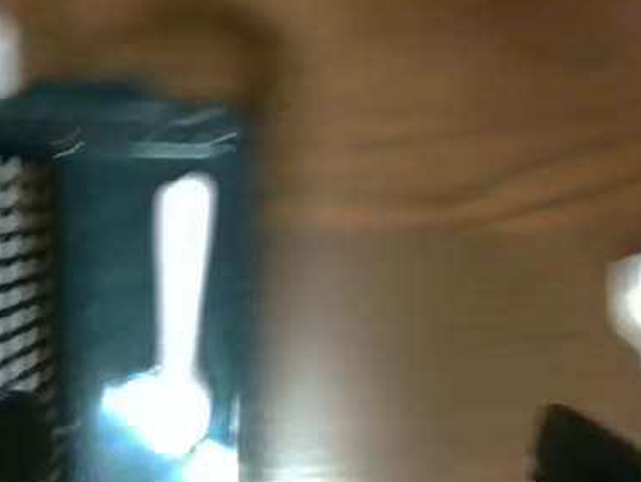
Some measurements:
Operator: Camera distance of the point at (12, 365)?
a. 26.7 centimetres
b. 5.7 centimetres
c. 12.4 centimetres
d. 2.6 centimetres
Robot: a.
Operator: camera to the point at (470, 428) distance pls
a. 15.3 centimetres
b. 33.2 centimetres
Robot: b.
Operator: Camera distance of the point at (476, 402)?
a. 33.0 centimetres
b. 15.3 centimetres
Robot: a.
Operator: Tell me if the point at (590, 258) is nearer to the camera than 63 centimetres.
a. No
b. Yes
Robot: b.
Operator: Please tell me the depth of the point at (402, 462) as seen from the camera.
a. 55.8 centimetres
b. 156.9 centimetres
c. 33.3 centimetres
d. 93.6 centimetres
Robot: c.
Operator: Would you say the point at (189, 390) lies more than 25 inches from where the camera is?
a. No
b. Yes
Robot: a.
